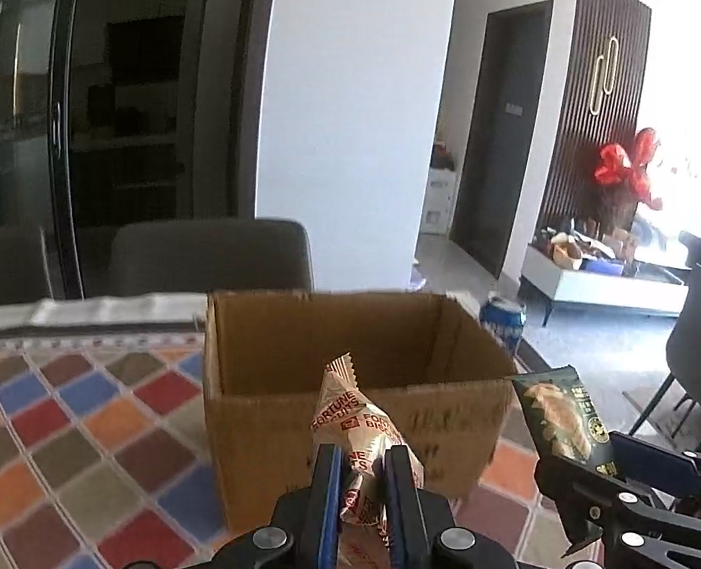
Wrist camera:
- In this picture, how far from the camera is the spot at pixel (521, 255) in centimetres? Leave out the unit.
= 270.9
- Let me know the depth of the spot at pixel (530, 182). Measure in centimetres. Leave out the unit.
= 257.2
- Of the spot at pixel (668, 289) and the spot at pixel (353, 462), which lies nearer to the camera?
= spot at pixel (353, 462)
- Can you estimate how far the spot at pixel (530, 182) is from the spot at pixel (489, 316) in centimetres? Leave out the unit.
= 239.7
